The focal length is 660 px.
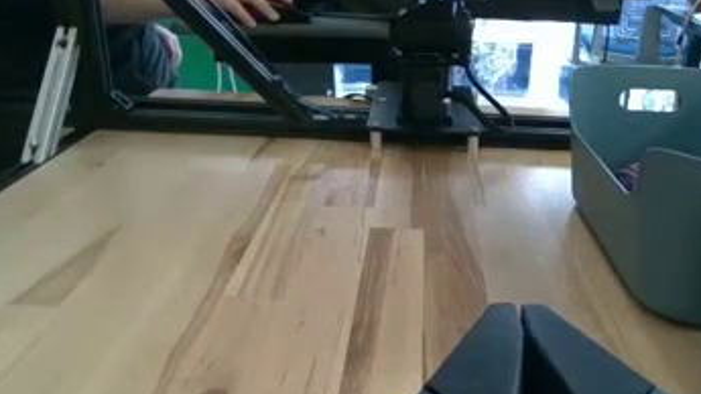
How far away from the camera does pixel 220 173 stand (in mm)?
644

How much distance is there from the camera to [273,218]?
1.812 ft

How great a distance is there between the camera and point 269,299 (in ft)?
1.433

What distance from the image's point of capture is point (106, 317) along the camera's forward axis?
0.421 m

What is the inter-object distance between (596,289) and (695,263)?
0.278 ft

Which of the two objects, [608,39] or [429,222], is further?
[608,39]

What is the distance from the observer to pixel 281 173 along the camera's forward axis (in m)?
0.644

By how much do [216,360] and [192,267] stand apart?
0.372 ft

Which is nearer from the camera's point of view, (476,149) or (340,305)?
(340,305)

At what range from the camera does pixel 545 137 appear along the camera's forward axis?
0.717 metres

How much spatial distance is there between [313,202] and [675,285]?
0.310 metres

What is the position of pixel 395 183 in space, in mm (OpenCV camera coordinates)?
(44, -12, 622)

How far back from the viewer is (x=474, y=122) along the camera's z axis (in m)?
0.725

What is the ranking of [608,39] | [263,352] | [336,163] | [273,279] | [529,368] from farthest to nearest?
[608,39] > [336,163] > [273,279] > [263,352] > [529,368]

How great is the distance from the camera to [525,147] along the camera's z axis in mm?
723

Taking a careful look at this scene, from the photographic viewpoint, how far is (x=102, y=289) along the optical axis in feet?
1.492

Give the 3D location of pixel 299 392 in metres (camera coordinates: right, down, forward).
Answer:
(-0.025, 0.103, 0.351)

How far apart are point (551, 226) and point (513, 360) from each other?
0.481 metres

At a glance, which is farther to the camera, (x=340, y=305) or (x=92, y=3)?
(x=92, y=3)

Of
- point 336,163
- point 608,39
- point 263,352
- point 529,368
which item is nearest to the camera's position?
point 529,368

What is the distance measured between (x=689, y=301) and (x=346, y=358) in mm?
214

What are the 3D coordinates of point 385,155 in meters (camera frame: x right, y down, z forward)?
(0.038, -0.043, 0.694)

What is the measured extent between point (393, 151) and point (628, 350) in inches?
15.03
